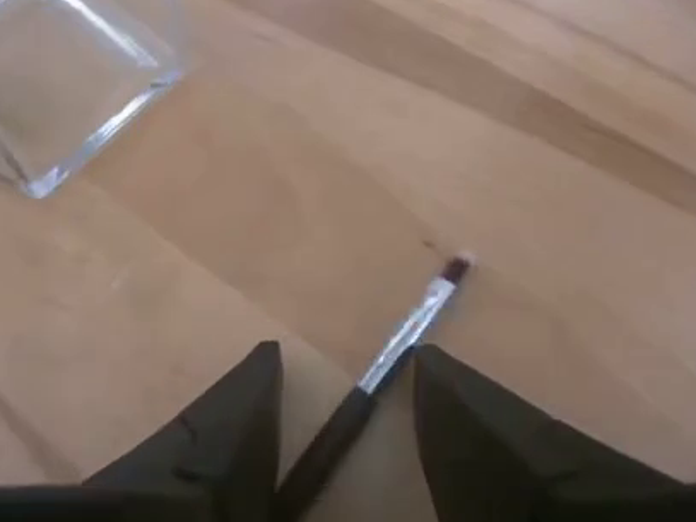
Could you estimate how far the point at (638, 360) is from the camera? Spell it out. twelve centimetres
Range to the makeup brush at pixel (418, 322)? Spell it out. eleven centimetres
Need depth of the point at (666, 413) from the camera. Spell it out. eleven centimetres
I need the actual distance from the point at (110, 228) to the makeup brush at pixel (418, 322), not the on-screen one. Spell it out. seven centimetres
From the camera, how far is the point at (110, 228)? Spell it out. twelve centimetres
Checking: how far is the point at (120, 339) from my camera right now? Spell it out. eleven centimetres
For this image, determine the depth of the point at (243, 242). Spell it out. twelve centimetres
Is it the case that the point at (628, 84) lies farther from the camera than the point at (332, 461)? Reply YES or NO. YES
